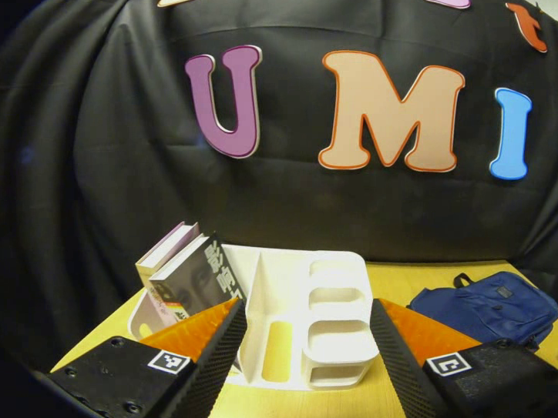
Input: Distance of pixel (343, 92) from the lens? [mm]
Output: Approximately 443 millimeters.
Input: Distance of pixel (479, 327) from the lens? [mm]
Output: Approximately 290 millimeters.
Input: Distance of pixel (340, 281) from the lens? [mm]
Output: Approximately 349 millimeters.
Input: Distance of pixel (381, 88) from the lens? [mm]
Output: Approximately 418 millimeters.
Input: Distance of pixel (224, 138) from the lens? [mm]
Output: Approximately 553 millimeters.
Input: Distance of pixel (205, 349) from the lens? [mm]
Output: Approximately 89 millimeters.
